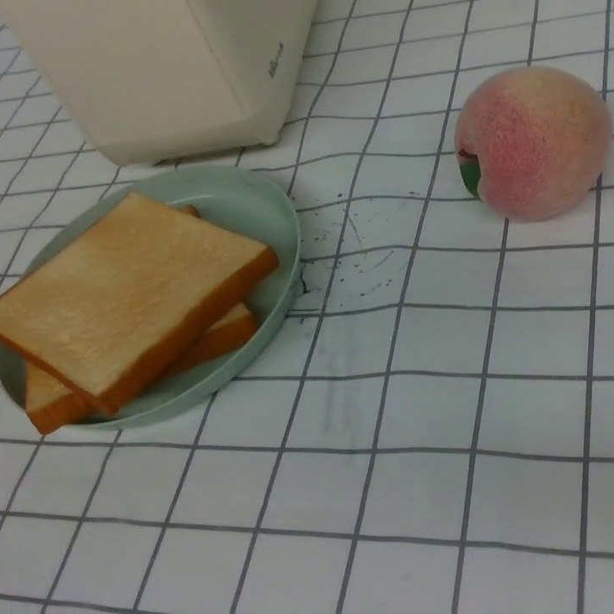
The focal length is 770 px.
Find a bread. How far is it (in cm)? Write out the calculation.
Position in the image: (123, 291)
Endpoints: (42, 368), (205, 220)
Size in pixels = sqrt((205 - 42)^2 + (368 - 220)^2) = 220 px
Actual size ≈ 11.5 cm
Depth = focal length * actual size / size in pixels = 770 * 11.5 / 220 = 40.2 cm
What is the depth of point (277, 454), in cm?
37.3
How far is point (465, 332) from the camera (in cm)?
38.3
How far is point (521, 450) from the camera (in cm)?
33.6
